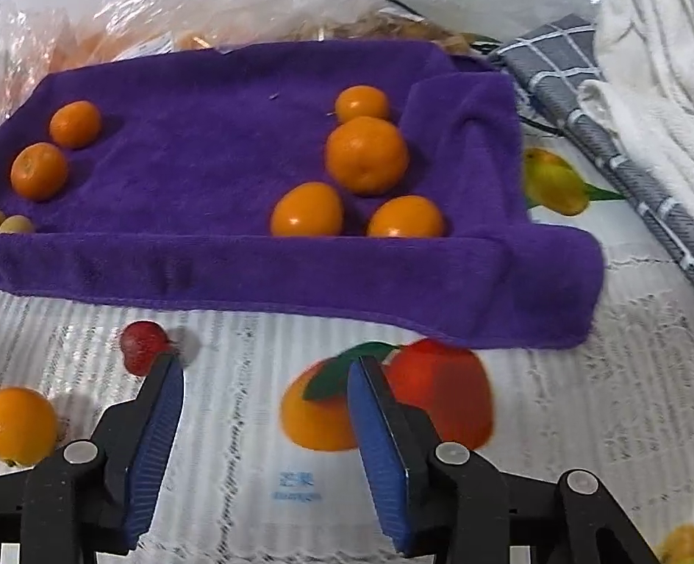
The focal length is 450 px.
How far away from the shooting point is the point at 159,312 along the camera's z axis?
0.20m

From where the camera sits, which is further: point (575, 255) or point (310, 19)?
point (310, 19)

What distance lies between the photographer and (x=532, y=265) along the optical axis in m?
0.17

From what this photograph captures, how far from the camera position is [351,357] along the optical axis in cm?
18.7

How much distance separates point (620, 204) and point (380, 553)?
0.24 m

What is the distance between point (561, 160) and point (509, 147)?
7.5cm

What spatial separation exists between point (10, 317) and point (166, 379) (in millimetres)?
167

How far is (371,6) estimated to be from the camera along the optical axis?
0.29 m

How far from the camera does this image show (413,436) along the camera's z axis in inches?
3.44

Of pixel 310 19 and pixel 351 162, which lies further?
pixel 310 19

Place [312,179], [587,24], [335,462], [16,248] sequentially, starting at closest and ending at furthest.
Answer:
[335,462]
[16,248]
[312,179]
[587,24]

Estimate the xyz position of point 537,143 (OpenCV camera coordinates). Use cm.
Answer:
(13.6, -9.2, 28.6)

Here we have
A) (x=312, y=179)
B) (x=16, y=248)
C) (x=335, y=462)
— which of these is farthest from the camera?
(x=312, y=179)

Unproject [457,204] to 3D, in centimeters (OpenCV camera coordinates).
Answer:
(5.4, -3.7, 21.2)

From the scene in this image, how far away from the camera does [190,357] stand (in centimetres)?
18.6

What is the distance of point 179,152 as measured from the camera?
0.890 ft

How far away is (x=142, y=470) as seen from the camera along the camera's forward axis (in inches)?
2.88

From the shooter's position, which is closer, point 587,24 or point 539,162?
point 539,162

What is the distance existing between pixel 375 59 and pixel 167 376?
28.5 cm

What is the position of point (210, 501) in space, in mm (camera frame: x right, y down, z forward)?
(-47, 82, 148)

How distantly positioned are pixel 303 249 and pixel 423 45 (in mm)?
214

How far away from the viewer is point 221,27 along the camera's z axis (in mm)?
313

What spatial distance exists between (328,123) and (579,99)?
0.567ft
